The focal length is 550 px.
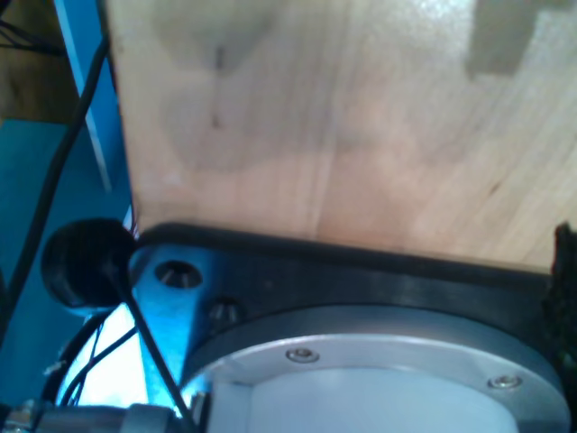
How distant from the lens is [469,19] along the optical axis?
0.258ft

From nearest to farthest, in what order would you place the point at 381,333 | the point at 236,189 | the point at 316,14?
the point at 316,14 < the point at 236,189 < the point at 381,333

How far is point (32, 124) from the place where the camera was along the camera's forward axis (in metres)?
0.857

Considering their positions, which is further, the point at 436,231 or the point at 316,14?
the point at 436,231

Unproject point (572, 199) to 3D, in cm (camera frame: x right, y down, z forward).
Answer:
(5.3, -0.4, 10.2)

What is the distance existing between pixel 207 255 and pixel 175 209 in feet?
0.038

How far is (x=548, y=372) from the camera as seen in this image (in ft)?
0.475

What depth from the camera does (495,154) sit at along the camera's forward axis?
96 millimetres

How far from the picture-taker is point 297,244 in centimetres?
11.6

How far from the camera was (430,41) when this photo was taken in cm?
8.1

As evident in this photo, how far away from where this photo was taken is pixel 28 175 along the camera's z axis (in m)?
0.814

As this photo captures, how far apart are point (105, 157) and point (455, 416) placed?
72.0 cm

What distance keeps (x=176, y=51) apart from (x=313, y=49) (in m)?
0.021

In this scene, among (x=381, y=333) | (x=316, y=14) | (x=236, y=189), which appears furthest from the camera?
(x=381, y=333)

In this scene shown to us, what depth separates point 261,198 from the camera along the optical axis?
0.108 meters

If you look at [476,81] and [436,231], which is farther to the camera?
[436,231]

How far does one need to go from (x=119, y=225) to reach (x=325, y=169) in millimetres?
57

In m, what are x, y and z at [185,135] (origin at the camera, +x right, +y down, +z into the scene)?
(-0.018, -0.015, 0.097)

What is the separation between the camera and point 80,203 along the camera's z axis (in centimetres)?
79.7

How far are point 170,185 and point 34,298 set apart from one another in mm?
721

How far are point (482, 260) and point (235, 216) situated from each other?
0.053m

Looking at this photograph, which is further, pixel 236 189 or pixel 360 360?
pixel 360 360

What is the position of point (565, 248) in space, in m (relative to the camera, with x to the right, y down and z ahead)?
(0.061, 0.006, 0.120)
